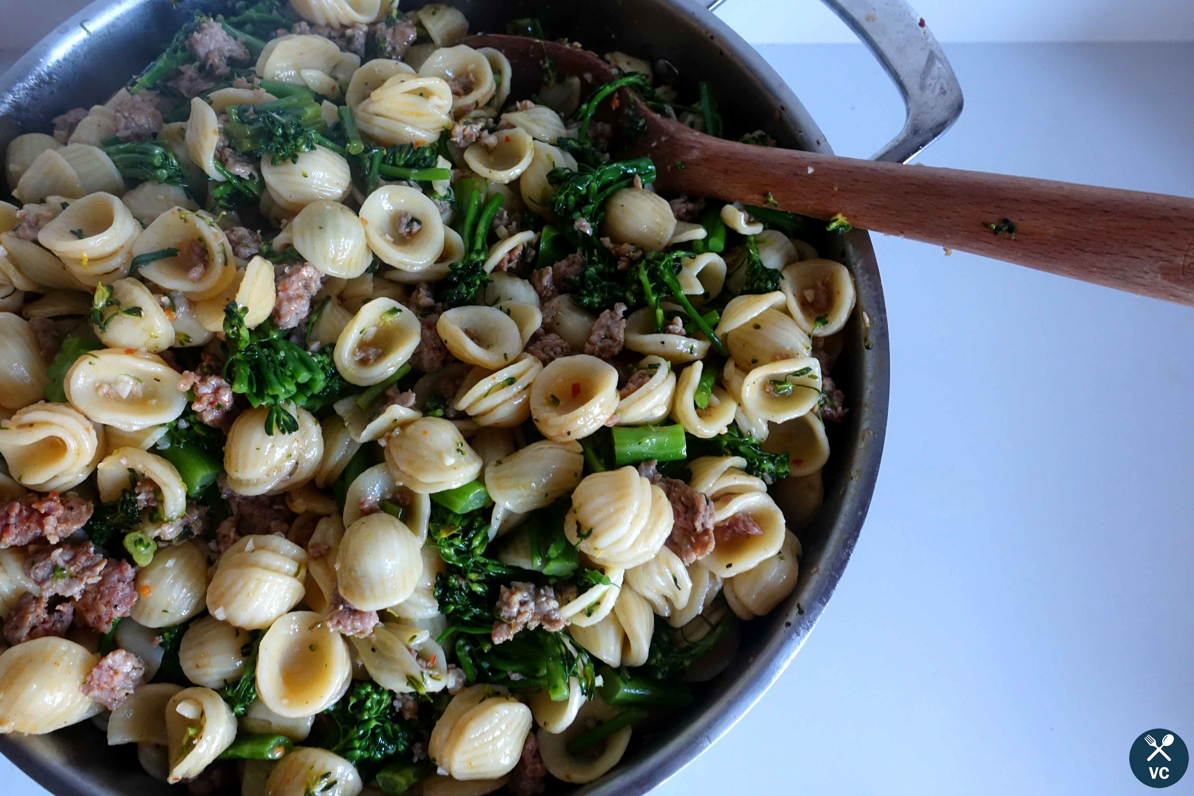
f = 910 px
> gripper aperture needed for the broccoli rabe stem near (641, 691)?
0.6 cm
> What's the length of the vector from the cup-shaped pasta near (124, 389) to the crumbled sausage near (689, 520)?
11.1 cm
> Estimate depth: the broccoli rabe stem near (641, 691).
18.7 cm
